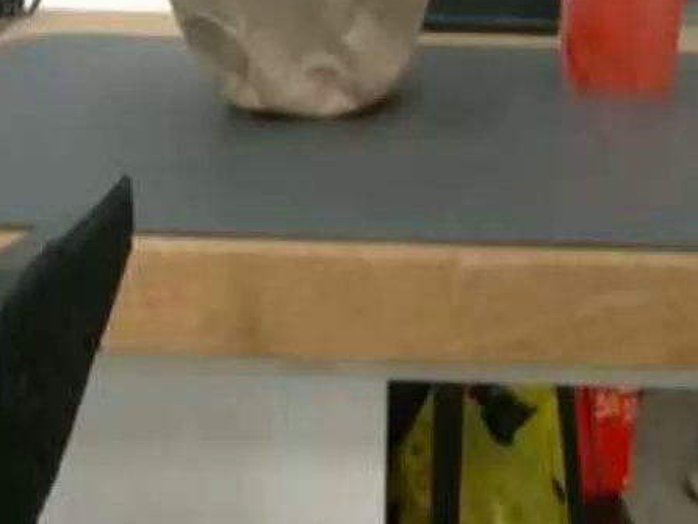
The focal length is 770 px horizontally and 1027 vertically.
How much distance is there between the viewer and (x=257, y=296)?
0.201 m

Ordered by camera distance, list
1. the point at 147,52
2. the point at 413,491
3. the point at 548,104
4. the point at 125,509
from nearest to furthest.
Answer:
the point at 548,104, the point at 147,52, the point at 125,509, the point at 413,491

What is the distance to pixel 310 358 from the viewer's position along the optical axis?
20.4 cm

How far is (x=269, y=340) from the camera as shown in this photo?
0.203 meters

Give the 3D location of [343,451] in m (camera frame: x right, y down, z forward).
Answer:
(-0.008, 0.176, 0.960)

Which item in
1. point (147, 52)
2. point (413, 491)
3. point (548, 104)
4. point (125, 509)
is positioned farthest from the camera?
point (413, 491)

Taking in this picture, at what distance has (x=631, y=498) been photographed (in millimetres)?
1520

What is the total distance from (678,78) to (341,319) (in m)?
0.285

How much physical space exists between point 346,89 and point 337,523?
74.4 cm

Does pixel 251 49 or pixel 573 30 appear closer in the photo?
pixel 251 49

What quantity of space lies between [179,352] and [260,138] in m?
0.099

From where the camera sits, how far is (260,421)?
3.147ft

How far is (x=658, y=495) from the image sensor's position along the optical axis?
1519 millimetres

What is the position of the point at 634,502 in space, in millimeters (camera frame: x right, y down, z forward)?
(568, 359, 1501)

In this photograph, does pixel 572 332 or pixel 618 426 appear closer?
pixel 572 332

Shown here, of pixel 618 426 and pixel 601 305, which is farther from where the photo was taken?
pixel 618 426

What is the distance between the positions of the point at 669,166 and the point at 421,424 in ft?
3.226

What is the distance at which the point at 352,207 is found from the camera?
221mm

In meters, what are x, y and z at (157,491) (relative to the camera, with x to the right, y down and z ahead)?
(-0.245, 0.219, 0.989)

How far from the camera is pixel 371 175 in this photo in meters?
0.246

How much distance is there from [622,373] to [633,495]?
4.752 ft

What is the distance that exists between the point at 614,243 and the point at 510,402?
1025 mm

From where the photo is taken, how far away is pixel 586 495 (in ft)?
4.555
